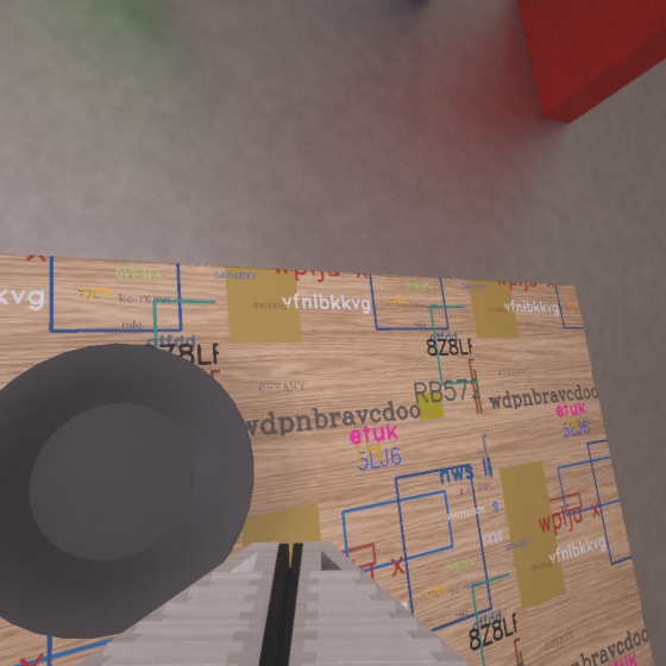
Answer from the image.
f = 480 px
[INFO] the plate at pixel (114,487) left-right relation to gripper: Left
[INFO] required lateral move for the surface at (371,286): Right
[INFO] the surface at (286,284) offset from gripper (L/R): Left by 1.2 inches
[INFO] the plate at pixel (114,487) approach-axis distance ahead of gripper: 7.7 inches
